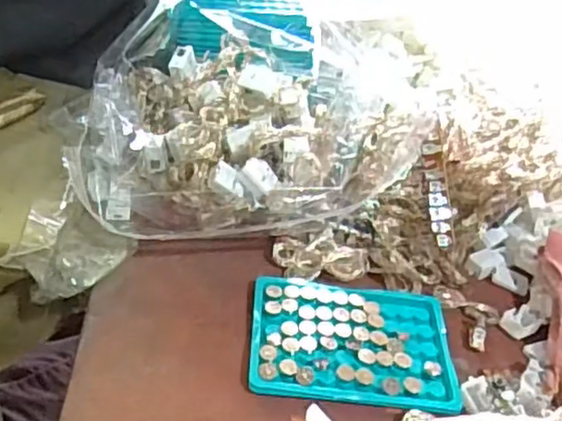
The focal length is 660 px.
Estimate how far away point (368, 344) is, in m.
0.436
